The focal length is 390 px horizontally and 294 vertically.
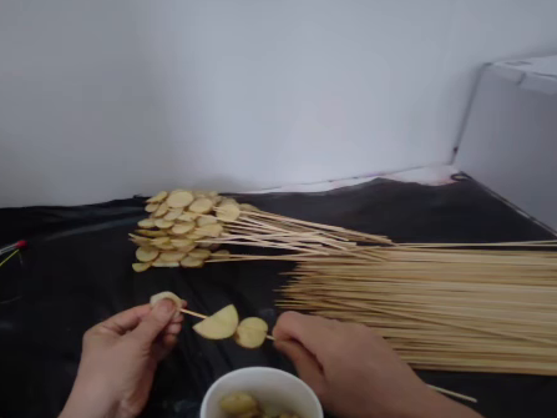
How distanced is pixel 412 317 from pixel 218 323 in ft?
0.627

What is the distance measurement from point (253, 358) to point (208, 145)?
0.438m

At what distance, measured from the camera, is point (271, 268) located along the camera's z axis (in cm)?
48.8

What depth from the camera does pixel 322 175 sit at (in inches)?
28.31

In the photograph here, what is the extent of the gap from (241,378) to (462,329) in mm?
225

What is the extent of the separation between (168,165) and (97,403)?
0.480 m

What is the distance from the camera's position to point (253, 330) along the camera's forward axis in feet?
1.065

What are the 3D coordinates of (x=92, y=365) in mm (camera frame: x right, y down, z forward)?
(-139, 155, 269)

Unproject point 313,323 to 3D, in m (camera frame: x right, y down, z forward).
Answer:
(0.022, 0.106, 0.288)

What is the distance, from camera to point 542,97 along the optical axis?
20.82 inches

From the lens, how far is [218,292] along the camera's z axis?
447 millimetres

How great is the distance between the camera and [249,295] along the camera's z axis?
441 mm

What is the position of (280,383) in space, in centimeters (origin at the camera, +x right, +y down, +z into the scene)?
(-0.1, 16.0, 27.6)

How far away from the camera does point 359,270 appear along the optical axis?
0.460m

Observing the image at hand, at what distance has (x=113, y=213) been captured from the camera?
626 mm

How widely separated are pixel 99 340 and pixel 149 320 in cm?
4.3

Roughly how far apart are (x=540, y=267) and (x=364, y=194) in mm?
262

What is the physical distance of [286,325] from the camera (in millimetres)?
297
